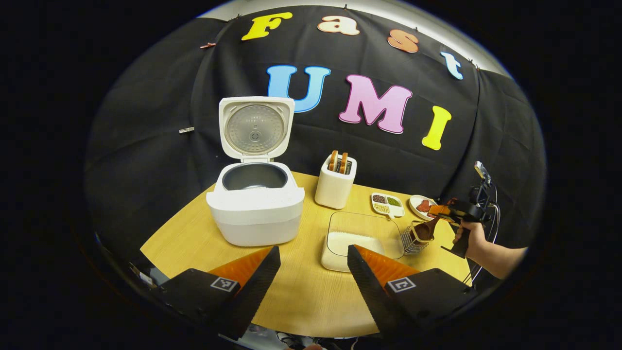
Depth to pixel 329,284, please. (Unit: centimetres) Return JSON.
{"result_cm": 29.9}
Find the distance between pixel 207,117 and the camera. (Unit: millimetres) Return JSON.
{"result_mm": 705}
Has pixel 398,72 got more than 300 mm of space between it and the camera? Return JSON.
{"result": true}
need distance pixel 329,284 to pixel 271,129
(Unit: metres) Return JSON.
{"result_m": 0.542}
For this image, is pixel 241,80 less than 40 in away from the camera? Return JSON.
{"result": true}
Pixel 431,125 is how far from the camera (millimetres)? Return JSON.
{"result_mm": 612}
